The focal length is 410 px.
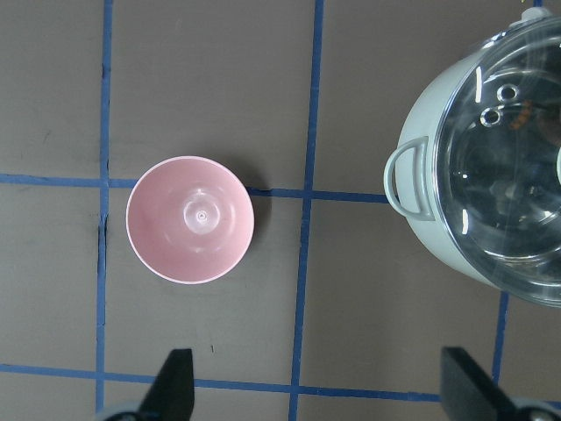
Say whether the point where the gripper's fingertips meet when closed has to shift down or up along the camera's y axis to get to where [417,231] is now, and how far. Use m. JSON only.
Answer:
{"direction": "up", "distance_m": 0.037}

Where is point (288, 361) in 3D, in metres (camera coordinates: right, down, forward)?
(0.005, 0.183, 0.488)

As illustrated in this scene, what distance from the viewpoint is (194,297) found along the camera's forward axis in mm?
485

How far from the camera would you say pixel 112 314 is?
0.490m

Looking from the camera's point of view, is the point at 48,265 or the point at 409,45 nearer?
the point at 409,45

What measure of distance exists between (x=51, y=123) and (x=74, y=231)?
0.426 feet

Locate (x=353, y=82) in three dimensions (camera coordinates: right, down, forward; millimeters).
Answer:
(78, -145, 459)

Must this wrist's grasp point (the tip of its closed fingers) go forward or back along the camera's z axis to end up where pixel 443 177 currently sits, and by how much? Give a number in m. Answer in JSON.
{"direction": "forward", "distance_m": 0.176}

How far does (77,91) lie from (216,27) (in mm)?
178

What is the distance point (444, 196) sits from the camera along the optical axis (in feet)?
1.101

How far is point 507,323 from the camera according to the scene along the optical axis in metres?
0.476

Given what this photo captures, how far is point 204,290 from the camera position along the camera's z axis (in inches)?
19.05

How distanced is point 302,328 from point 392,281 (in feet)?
0.393

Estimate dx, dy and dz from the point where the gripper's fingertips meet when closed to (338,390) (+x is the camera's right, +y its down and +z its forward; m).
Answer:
(0.054, 0.160, 0.329)

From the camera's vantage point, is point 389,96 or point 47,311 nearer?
point 389,96

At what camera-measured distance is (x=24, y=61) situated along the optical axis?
46.7cm

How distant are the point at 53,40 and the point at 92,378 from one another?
0.404m

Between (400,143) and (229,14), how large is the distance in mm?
240

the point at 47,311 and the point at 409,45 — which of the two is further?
the point at 47,311

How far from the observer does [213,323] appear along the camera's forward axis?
0.487m

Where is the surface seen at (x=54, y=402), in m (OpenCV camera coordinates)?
(-0.285, 0.239, 0.501)

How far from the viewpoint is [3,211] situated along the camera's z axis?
483 mm

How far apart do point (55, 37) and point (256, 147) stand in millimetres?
263

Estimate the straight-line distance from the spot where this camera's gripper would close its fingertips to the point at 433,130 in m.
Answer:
0.258

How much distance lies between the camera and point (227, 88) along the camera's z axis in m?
0.464
